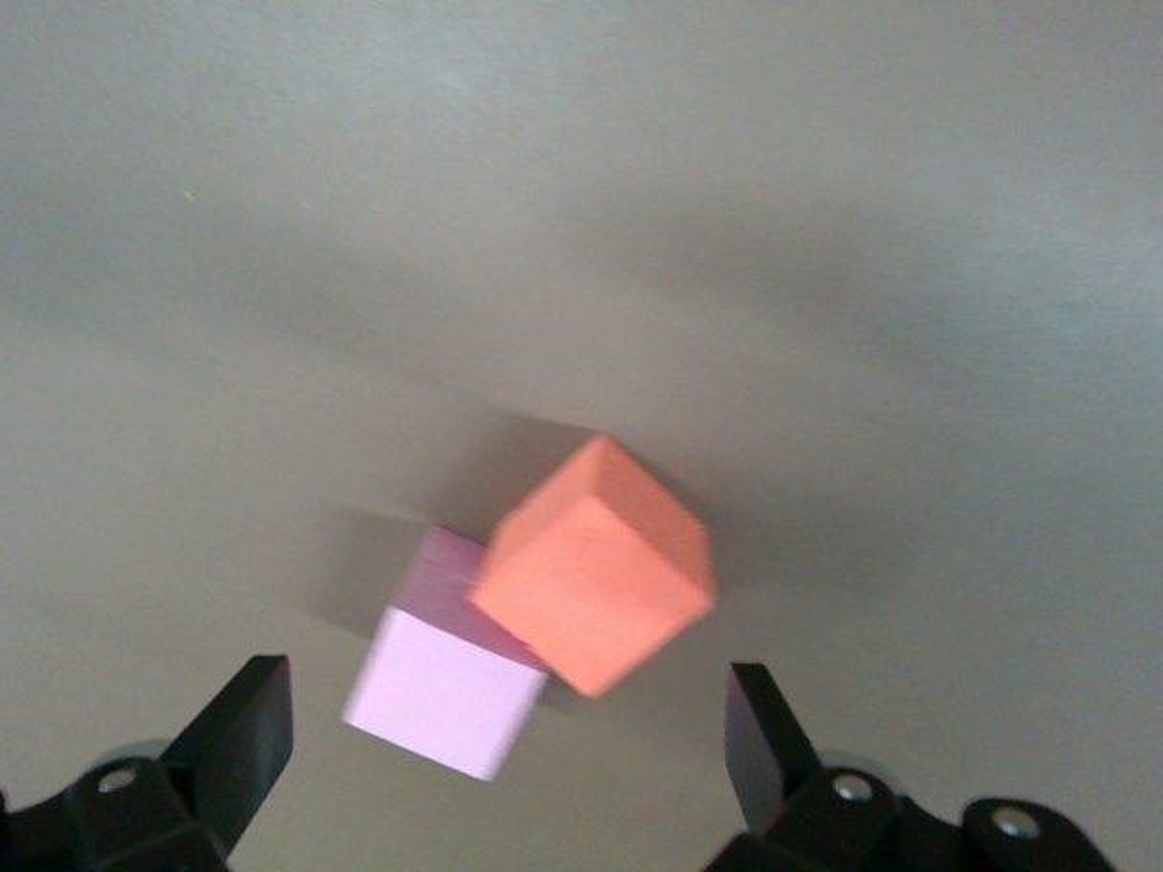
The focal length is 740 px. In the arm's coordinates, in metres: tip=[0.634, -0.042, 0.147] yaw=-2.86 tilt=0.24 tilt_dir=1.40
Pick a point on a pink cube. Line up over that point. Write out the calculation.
Pink cube: at (446, 689)
Where the gripper would land: (557, 510)
Offset right in the image ~ -0.042 m
Offset up in the image ~ -0.071 m
Image right, in the arm's axes = (cos(yaw), sin(yaw)) = (cos(-2.86), sin(-2.86)) = (-0.961, -0.278)
Image up, in the arm's axes = (-sin(yaw), cos(yaw)) = (0.278, -0.961)
Move = offset right * image right + offset up * image up = -0.042 * (-0.961, -0.278) + (-0.071) * (0.278, -0.961) = (0.021, 0.080) m
Target = tip + move = (0.634, -0.042) + (0.021, 0.080) = (0.655, 0.038) m
Length of the move = sqrt(0.021**2 + 0.080**2) = 0.083 m
Already lined up (within 0.02 m)? 0.083 >= 0.02, so no
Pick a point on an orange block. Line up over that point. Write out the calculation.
Orange block: at (599, 565)
Where the gripper would land: (557, 510)
Offset right in the image ~ 0.016 m
Offset up in the image ~ -0.017 m
Image right, in the arm's axes = (cos(yaw), sin(yaw)) = (cos(-2.86), sin(-2.86)) = (-0.961, -0.278)
Image up, in the arm's axes = (-sin(yaw), cos(yaw)) = (0.278, -0.961)
Move = offset right * image right + offset up * image up = 0.016 * (-0.961, -0.278) + (-0.017) * (0.278, -0.961) = (-0.020, 0.012) m
Target = tip + move = (0.634, -0.042) + (-0.020, 0.012) = (0.614, -0.030) m
Length of the move = sqrt((-0.020)**2 + 0.012**2) = 0.023 m
Already lined up (within 0.02 m)? 0.023 >= 0.02, so no
